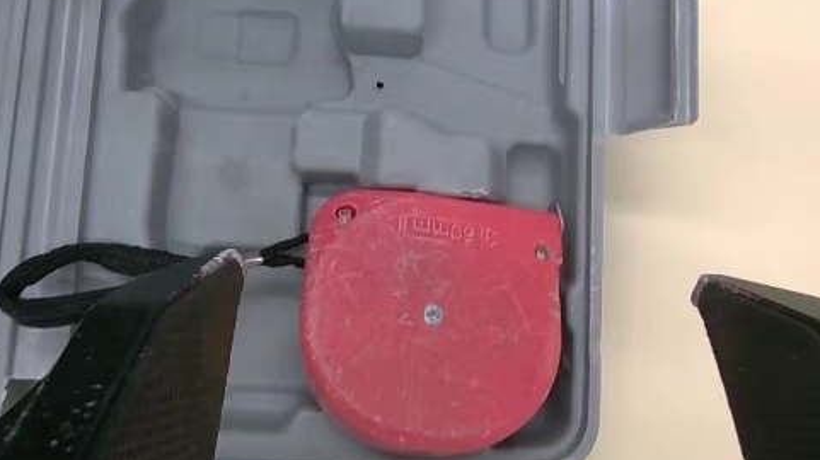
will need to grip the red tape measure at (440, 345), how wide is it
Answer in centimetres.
5.8 centimetres
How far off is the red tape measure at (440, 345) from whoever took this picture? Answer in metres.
0.145 metres
